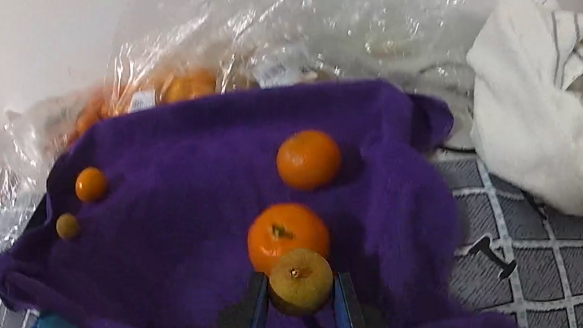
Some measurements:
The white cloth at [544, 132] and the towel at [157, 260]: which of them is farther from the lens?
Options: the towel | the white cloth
the towel

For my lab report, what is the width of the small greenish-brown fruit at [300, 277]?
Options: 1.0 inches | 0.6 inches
1.0 inches

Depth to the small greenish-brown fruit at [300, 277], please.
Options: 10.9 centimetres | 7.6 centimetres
10.9 centimetres

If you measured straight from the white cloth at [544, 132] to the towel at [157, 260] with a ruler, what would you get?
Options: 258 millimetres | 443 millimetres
258 millimetres

